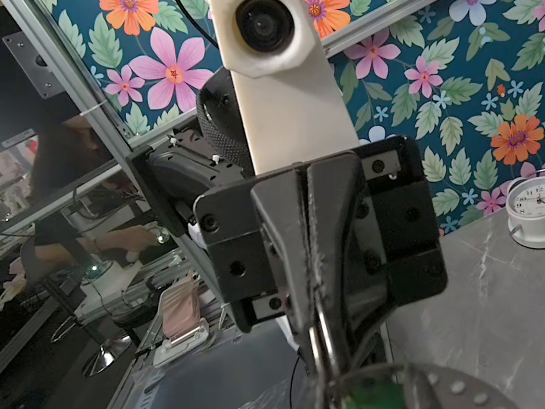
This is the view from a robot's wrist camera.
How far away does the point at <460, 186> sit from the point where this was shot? 0.734 meters
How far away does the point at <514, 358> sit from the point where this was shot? 0.455 meters
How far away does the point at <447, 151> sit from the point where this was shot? 0.710 meters
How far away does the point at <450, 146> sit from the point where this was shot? 0.704 meters
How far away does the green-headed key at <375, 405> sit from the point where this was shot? 0.082 meters
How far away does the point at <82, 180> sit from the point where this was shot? 0.891 meters
